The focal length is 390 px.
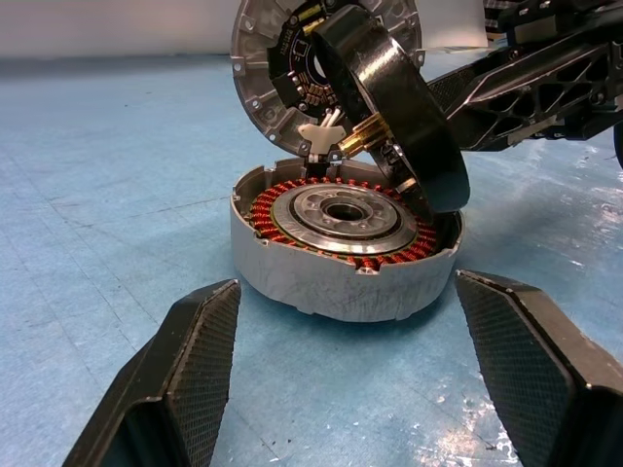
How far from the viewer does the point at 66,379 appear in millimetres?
109

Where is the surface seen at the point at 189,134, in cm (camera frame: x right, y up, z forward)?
(-8.9, 7.4, 27.6)

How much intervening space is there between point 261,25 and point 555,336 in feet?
0.471

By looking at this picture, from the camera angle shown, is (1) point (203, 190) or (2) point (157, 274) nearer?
(2) point (157, 274)

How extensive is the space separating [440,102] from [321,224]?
7.6 centimetres

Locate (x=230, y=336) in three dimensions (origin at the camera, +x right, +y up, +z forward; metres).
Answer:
(-0.023, -0.027, 0.106)

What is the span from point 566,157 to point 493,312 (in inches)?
11.38

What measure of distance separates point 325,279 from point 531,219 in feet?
0.509

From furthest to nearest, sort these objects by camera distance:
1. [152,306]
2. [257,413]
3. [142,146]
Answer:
[142,146], [152,306], [257,413]

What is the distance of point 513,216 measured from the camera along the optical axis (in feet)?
0.707

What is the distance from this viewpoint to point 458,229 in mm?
141

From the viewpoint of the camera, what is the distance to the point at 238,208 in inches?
5.74

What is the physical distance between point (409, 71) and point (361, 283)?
2.44 inches

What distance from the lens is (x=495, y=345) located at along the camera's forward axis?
0.084 meters

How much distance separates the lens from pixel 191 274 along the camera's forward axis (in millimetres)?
153

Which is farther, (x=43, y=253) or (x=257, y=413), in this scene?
(x=43, y=253)

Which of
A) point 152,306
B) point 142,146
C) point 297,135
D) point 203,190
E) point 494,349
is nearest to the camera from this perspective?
point 494,349

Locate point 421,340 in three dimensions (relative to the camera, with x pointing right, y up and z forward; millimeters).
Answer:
(38, -36, 136)

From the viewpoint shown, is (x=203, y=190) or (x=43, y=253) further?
(x=203, y=190)

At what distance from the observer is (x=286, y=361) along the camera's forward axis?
123mm

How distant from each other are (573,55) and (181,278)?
15.8 cm

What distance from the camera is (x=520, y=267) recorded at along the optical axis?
178mm

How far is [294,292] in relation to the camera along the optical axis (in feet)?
0.413
